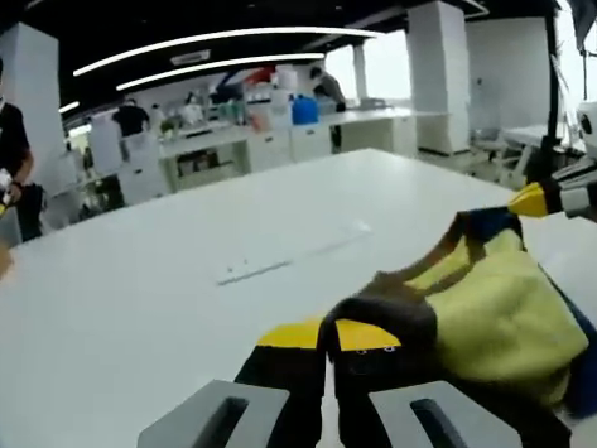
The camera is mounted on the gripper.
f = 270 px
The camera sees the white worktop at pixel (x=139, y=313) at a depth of 0.35 m.
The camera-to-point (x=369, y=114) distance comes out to 3.14 m.
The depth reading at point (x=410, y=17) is 3.25 m.
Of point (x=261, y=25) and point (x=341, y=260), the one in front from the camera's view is point (x=341, y=260).
